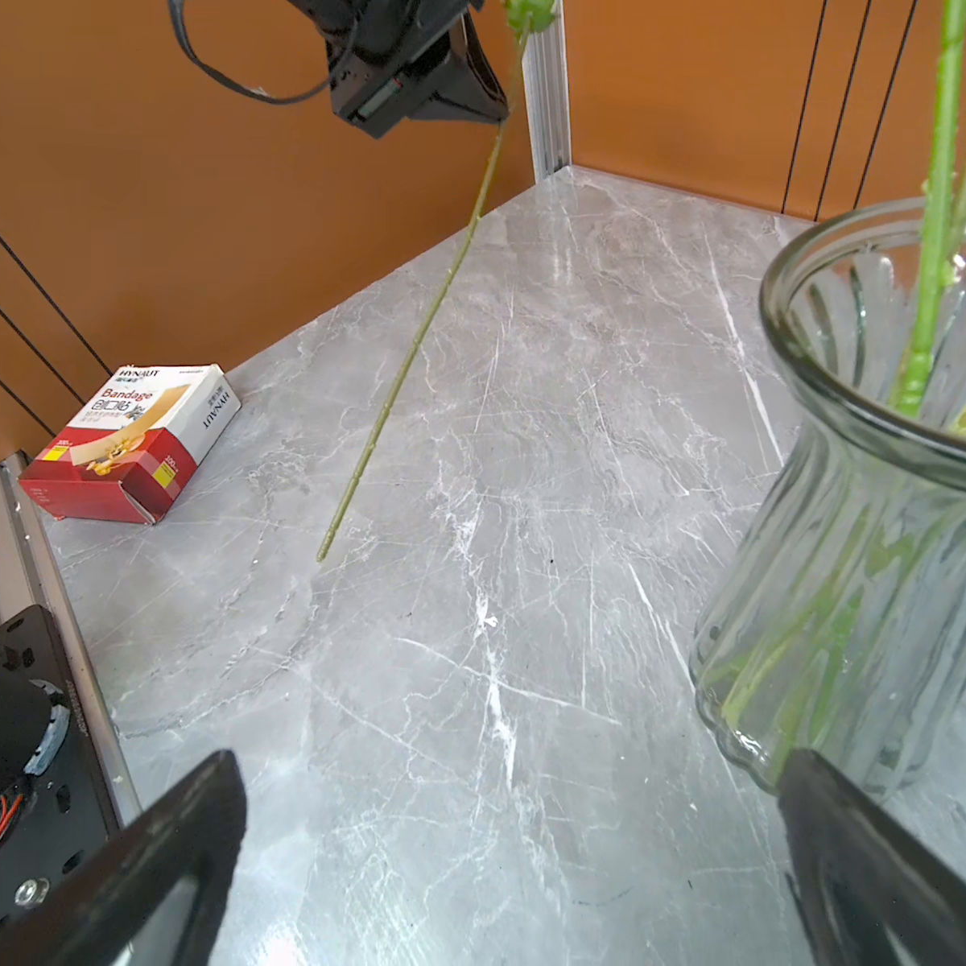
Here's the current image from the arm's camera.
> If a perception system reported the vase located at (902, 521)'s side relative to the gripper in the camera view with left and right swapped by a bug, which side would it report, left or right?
Left.
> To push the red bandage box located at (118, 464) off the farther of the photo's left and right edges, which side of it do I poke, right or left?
Left.
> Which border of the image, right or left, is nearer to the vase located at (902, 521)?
Right.
